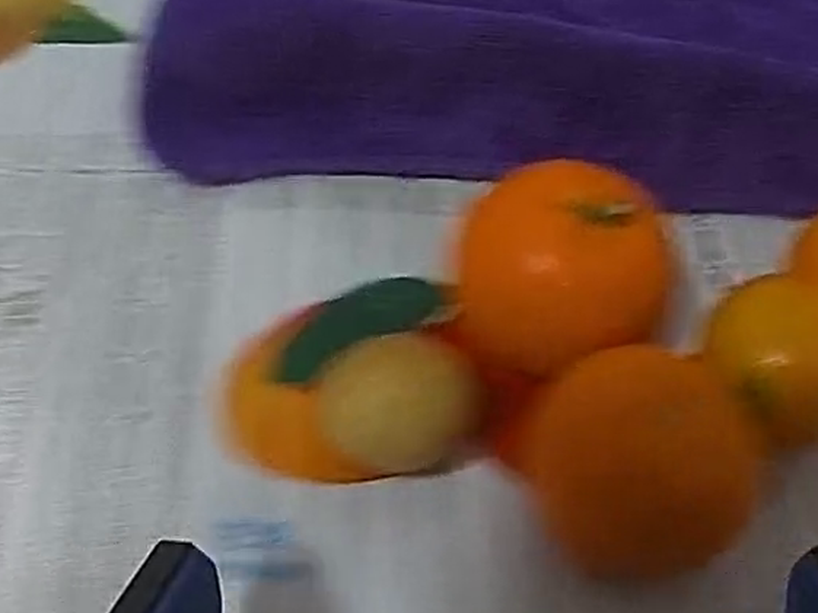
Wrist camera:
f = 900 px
**Question:** How wide is the orange located at (645, 463) where the fingers would close on it? Roughly is fine.
**Answer:** around 4 cm

**Question:** Could you estimate how far the orange located at (645, 463) is from the camera? Roughly is fine.
**Answer:** around 13 cm

**Question:** How far is the purple towel from where the picture was taken? Roughly is fine.
**Answer:** around 27 cm

